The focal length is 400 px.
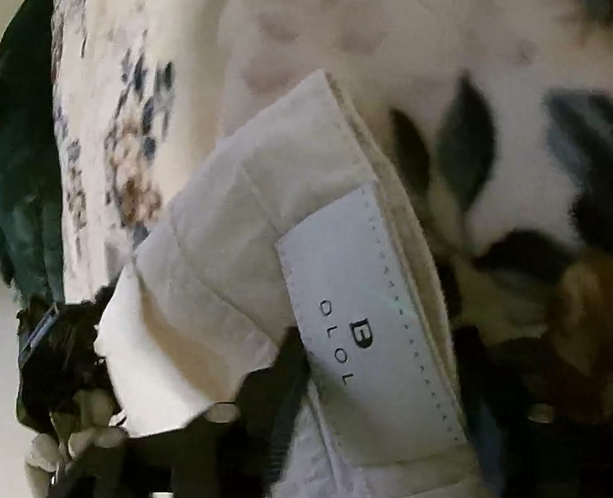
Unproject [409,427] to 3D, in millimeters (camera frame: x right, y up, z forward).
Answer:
(25, -47, 93)

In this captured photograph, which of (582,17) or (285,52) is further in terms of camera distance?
(285,52)

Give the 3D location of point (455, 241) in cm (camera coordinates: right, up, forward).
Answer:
(3.6, 0.2, 9.2)

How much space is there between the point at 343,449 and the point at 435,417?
0.04m

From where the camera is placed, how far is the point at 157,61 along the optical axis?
0.23 metres

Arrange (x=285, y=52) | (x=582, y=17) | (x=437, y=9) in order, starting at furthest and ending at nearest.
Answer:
(x=285, y=52) → (x=437, y=9) → (x=582, y=17)

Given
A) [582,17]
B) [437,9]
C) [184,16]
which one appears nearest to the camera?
[582,17]

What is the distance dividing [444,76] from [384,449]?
100 mm

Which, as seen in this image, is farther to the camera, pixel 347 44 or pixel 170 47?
pixel 170 47

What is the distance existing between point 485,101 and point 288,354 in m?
0.08

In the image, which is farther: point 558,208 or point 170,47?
point 170,47

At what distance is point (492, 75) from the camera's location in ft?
0.25

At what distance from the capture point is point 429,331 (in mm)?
88

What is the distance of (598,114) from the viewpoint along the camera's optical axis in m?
0.06

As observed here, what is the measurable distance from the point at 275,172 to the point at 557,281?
8.3 centimetres

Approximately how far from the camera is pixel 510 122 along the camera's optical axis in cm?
7.6

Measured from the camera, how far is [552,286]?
0.07 m

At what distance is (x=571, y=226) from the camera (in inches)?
2.73

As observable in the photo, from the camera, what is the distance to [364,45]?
0.335ft

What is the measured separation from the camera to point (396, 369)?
0.09m

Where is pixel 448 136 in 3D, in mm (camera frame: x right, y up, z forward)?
(34, 27, 88)

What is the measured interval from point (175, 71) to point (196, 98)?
3.8 centimetres
